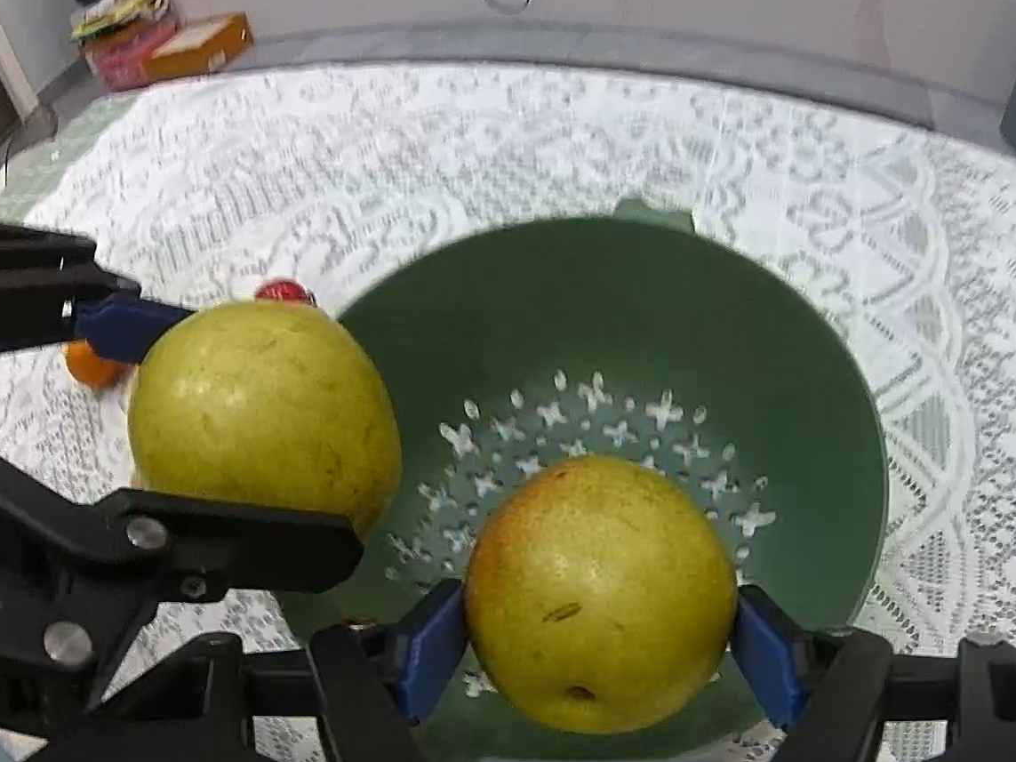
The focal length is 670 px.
width of the reddish pear:
55 millimetres
distance from camera to the green perforated bowl @ column 789, row 372:
228 millimetres
estimated depth of the green strainer bowl @ column 834, row 409:
211 millimetres
